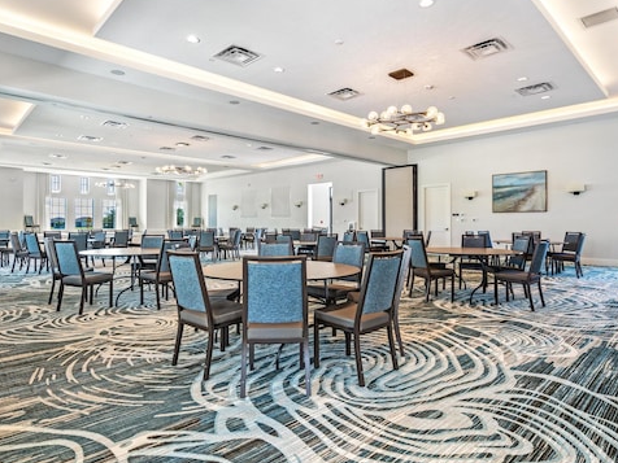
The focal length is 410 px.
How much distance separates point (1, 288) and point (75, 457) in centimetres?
633

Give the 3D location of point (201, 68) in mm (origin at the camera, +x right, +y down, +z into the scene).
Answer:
(-1698, -2585, 6570)

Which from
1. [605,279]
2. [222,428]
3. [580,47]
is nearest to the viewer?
[222,428]

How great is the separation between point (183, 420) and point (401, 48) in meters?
5.43

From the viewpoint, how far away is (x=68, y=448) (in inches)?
79.2

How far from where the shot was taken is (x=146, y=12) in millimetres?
4777

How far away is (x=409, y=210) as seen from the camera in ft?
42.3

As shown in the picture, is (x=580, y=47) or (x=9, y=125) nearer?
(x=580, y=47)

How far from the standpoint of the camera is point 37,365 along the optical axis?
321cm

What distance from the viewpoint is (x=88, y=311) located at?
16.8ft

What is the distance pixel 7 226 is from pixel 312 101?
48.9 ft

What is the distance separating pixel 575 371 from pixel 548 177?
855cm

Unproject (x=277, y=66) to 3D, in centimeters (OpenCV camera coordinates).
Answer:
(-50, -257, 651)

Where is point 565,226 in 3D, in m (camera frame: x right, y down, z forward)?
(6.17, -0.12, 10.09)

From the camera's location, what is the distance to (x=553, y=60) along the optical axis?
6.36m

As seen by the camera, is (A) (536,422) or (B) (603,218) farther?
(B) (603,218)

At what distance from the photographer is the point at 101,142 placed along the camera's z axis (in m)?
11.7

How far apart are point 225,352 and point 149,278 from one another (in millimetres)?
2436

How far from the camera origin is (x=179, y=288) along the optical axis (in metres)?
3.05

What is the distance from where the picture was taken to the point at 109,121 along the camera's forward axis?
30.4 ft

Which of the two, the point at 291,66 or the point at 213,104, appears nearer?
the point at 291,66

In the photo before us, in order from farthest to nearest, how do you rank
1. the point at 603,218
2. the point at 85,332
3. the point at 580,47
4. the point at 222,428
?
the point at 603,218 > the point at 580,47 > the point at 85,332 > the point at 222,428

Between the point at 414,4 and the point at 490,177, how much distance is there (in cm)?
764
